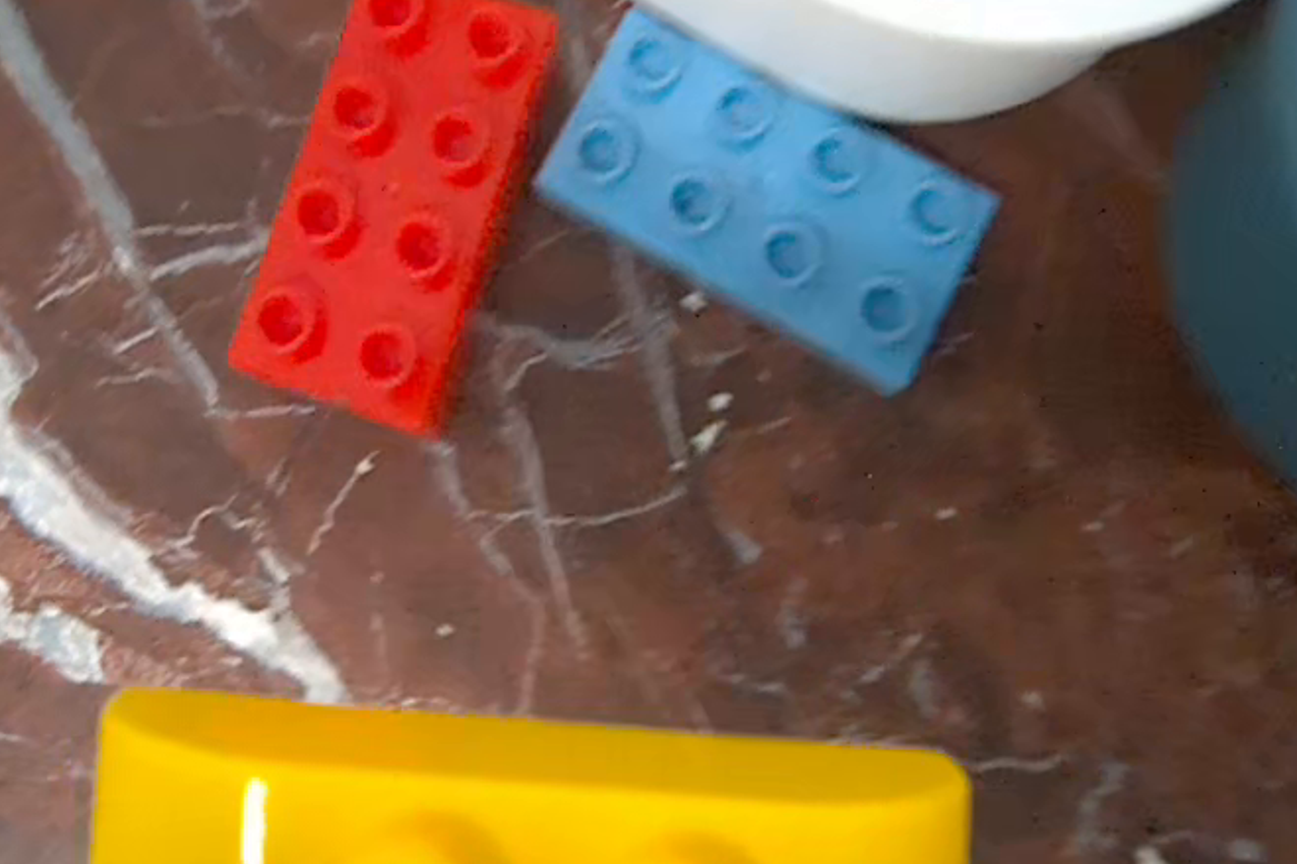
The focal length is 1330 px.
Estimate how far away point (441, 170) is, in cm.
20.1
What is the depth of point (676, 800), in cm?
8.3
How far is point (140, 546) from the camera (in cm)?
21.3
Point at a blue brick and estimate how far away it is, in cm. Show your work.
Position in the image: (772, 199)
Endpoints: (585, 95), (949, 299)
Size in the image = sqrt((949 - 585)^2 + (299 - 95)^2) = 417 px
Real size: about 6.3 cm
Distance from the camera = focal length * real size / size in the image = 1330 * 6.3 / 417 = 20.1 cm
